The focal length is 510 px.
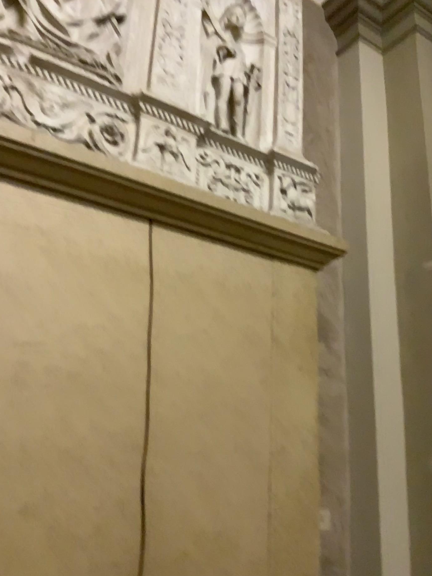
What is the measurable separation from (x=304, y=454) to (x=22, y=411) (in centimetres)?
95

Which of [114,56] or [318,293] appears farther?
[318,293]

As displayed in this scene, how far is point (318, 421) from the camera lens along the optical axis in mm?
2154

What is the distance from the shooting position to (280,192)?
2.00m

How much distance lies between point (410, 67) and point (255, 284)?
5.13 feet

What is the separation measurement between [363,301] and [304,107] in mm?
1024

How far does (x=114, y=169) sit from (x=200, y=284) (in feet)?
1.51

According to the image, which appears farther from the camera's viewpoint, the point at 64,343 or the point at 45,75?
the point at 45,75

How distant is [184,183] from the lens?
1680mm

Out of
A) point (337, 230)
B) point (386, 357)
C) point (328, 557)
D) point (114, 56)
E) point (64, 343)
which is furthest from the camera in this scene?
point (337, 230)

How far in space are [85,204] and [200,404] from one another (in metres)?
0.71

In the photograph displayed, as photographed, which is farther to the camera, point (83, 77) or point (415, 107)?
point (415, 107)

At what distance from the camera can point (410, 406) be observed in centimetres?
214

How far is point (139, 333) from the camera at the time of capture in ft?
4.99

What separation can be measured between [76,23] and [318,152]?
131 cm

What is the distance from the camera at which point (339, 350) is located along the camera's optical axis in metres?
2.27

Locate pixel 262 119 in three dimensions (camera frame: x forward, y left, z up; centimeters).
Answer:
(215, -20, 71)

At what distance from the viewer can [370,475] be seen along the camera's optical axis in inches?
81.1

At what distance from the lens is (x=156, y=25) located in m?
1.90

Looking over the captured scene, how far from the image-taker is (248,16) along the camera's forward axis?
2.23 meters

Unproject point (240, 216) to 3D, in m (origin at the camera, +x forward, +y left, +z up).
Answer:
(1.73, -0.09, 0.25)

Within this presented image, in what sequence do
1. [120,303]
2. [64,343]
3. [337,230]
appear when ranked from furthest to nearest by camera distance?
1. [337,230]
2. [120,303]
3. [64,343]

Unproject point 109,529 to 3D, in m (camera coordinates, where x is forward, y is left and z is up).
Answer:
(1.34, 0.28, -0.64)
